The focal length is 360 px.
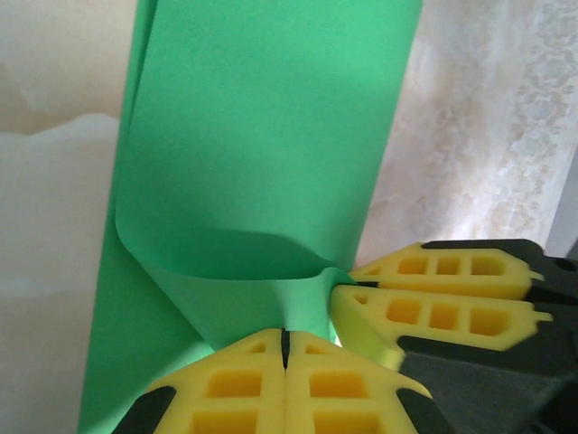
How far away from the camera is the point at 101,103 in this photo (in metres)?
0.065

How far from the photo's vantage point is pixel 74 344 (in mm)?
73

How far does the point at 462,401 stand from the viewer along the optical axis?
0.095 metres

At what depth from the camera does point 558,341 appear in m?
0.087

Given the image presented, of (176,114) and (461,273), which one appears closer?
(176,114)

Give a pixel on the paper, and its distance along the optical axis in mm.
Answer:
(262, 136), 93 mm

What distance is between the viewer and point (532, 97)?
0.261m

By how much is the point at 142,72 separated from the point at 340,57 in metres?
0.062

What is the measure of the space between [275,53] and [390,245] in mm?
103

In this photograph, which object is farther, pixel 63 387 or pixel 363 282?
pixel 363 282

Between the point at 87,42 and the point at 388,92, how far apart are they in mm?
100

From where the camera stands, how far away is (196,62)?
0.247 feet

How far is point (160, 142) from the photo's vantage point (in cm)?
7.5

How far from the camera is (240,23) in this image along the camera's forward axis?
0.080 meters

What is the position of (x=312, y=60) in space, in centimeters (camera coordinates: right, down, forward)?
(0.8, -4.5, 9.9)

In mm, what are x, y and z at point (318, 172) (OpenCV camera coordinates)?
(11, -15, 113)

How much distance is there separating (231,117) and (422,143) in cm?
10.3

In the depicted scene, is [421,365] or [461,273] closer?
[421,365]
